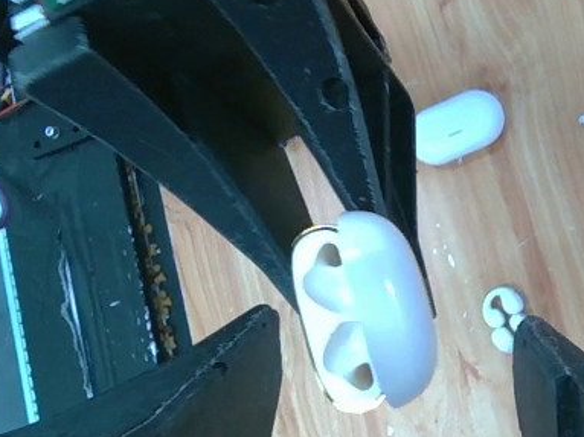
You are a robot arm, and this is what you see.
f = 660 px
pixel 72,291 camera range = 57.5 cm.
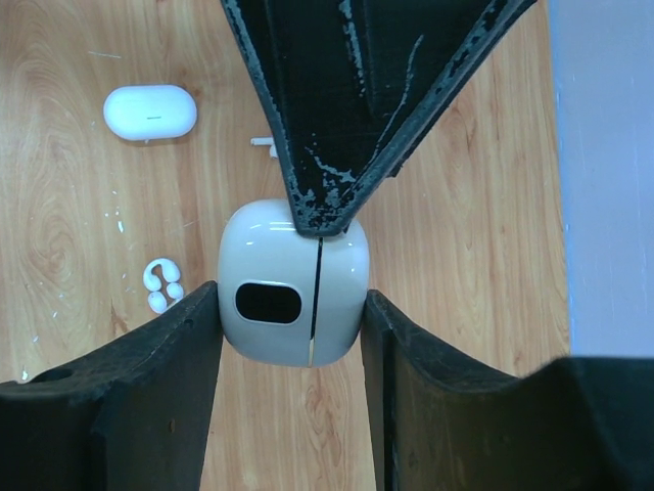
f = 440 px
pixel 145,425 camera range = 8.3 cm.
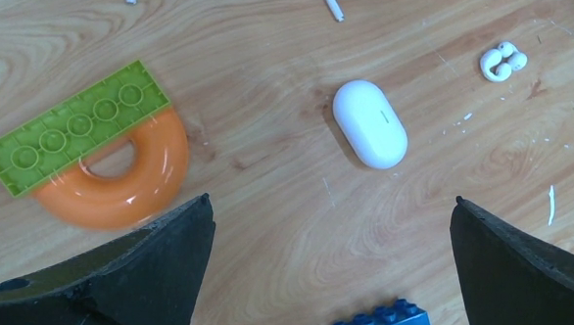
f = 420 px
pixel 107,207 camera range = 26.6 cm.
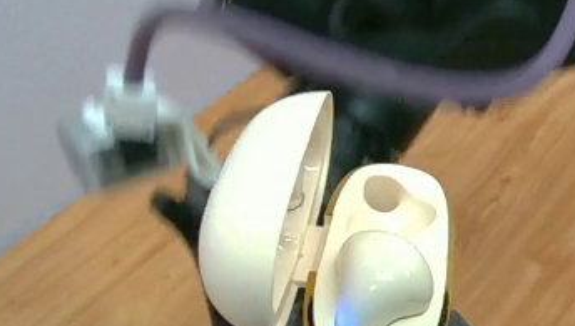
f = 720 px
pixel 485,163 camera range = 70.6 cm.
